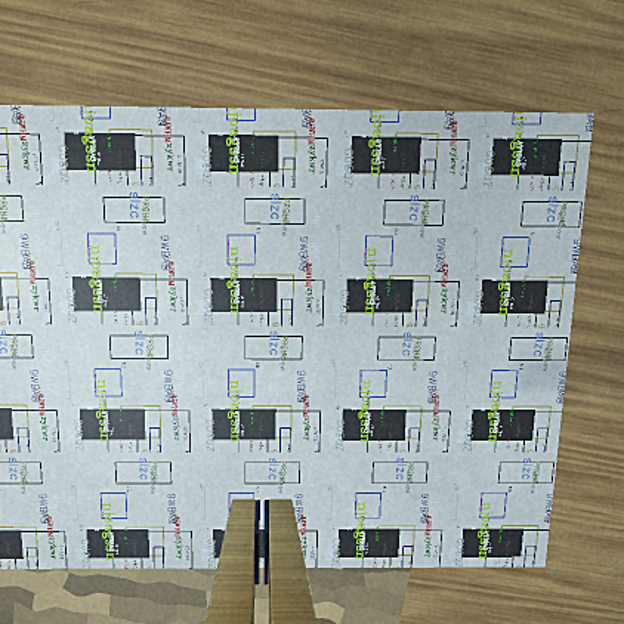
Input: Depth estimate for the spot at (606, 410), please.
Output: 27.6cm.
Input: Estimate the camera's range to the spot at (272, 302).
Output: 25.4cm.
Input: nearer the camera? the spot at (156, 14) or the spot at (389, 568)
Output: The spot at (156, 14).
